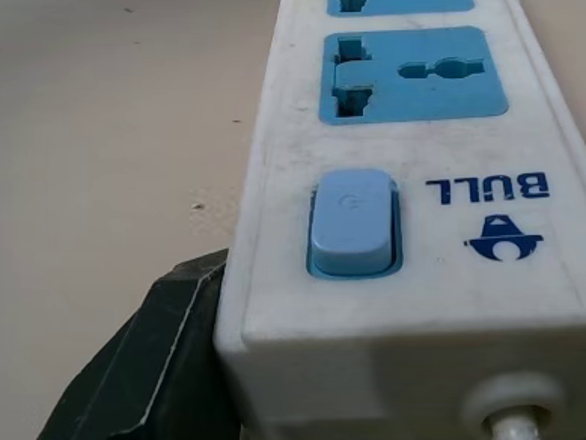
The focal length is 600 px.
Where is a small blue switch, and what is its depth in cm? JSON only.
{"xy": [350, 232], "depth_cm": 7.7}
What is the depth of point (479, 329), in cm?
7.1
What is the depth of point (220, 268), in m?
0.084
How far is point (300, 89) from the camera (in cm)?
11.1
